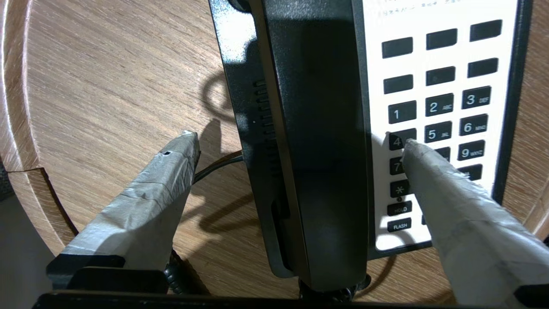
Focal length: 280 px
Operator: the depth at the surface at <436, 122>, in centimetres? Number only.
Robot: 14.5
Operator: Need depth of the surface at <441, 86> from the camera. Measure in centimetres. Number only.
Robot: 13.9
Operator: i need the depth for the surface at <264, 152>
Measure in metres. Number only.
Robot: 0.148
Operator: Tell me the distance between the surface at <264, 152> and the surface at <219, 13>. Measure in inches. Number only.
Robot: 2.7
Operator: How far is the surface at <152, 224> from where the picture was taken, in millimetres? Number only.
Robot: 93
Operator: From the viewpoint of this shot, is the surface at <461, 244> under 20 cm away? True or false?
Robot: true
